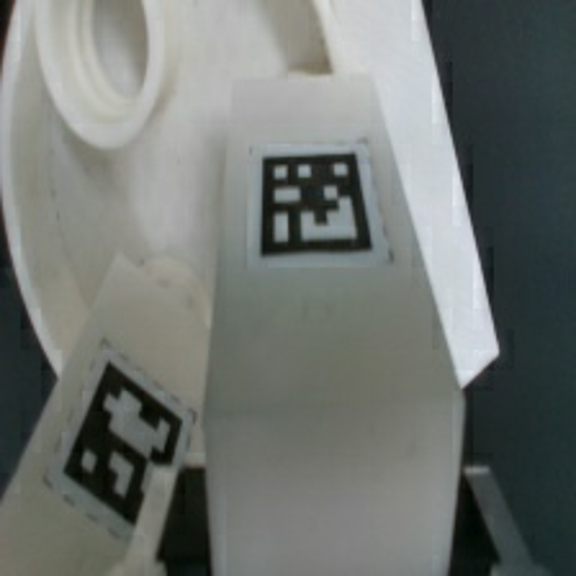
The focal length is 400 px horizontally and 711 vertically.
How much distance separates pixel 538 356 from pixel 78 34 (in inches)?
6.87

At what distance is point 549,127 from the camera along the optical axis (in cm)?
14.2

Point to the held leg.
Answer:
[322,219]

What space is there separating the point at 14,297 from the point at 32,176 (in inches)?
1.48

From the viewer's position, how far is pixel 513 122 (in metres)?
0.14

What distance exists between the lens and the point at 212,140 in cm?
13.5

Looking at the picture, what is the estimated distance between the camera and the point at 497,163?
14.4 centimetres

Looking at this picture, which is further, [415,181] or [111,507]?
[415,181]

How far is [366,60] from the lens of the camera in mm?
110

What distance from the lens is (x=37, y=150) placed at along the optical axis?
5.10 inches

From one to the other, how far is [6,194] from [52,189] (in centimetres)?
1.5

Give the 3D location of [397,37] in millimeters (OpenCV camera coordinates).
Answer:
(28, -37, 108)

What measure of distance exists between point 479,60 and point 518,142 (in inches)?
0.88

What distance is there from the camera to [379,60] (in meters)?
0.11

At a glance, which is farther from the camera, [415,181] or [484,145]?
[484,145]

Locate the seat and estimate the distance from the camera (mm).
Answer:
(104,181), 138 mm

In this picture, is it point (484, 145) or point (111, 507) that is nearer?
point (111, 507)

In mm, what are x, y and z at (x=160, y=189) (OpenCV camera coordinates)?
(-45, -18, 139)

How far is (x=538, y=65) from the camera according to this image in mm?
138
